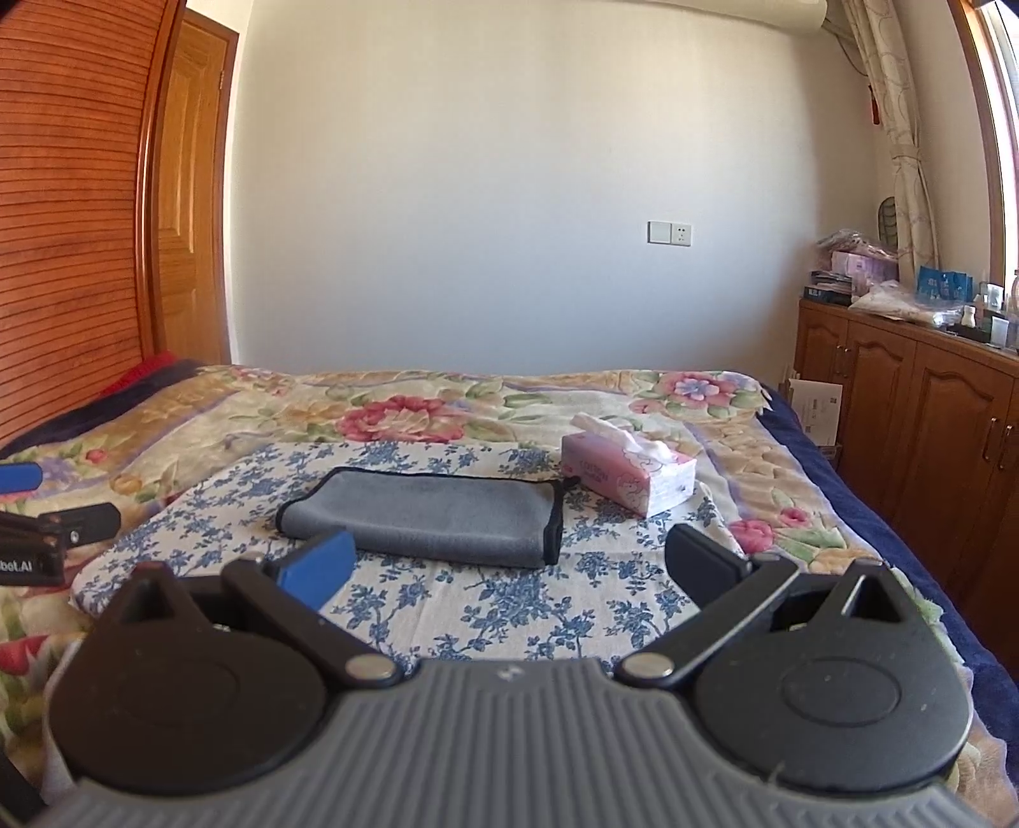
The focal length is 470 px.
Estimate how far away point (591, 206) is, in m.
1.63
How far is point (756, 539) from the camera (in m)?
0.49
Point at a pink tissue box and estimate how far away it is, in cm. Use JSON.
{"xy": [642, 484], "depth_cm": 49.9}
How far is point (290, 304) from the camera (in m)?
1.87
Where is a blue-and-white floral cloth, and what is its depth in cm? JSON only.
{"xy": [610, 596], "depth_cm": 38.0}
